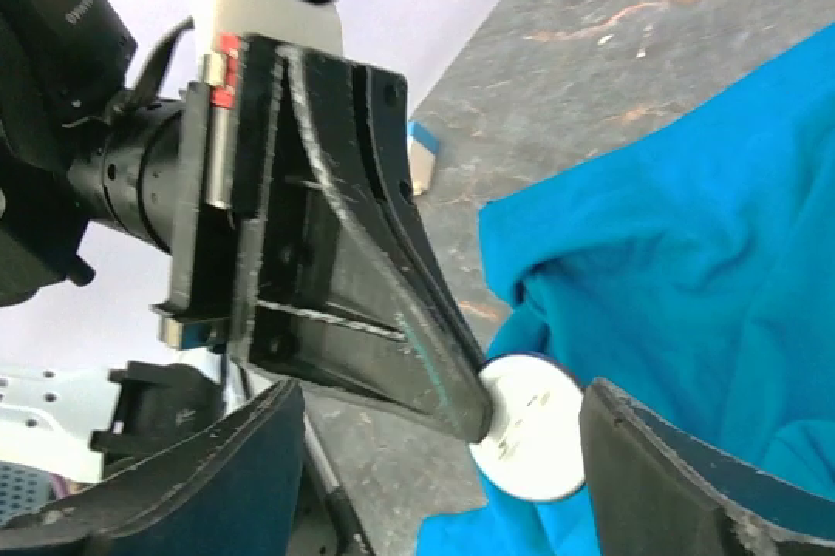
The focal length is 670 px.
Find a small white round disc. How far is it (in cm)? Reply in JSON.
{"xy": [526, 453], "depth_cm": 18.0}
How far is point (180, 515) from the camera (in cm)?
8.1
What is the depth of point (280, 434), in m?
0.129
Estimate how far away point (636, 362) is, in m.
0.352
